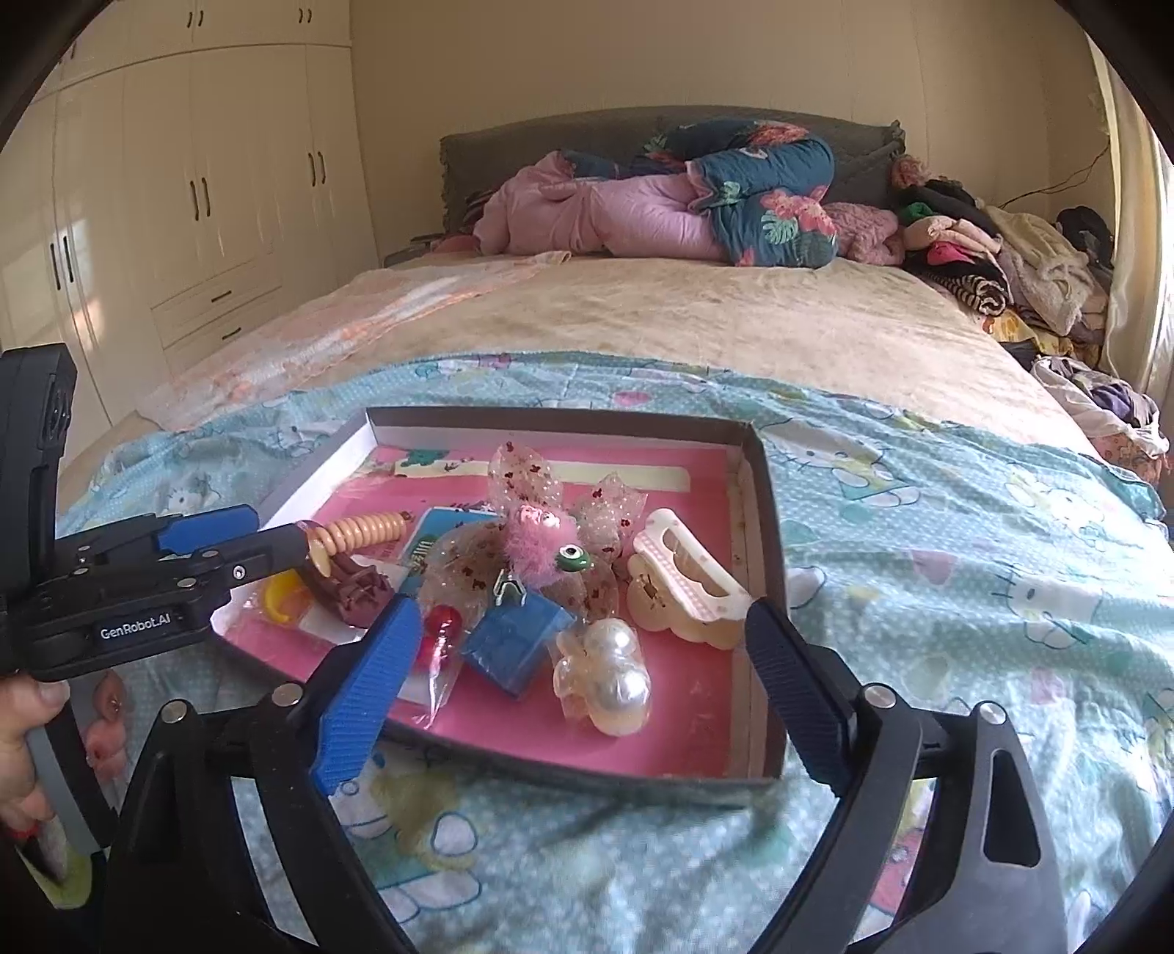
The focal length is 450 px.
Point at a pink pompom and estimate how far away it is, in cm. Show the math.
Pixel: (536, 531)
Endpoints: (534, 586), (544, 507)
Apparent span = √((544 - 534)² + (586 - 507)²) = 80 px
Actual span ≈ 3.3 cm
Depth = focal length · actual span / apparent span = 450 · 3.3 / 80 = 18.6 cm
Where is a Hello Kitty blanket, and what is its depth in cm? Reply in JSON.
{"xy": [955, 607], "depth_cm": 16.3}
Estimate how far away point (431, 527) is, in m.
0.268
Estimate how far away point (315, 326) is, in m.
0.874
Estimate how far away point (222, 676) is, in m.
0.173
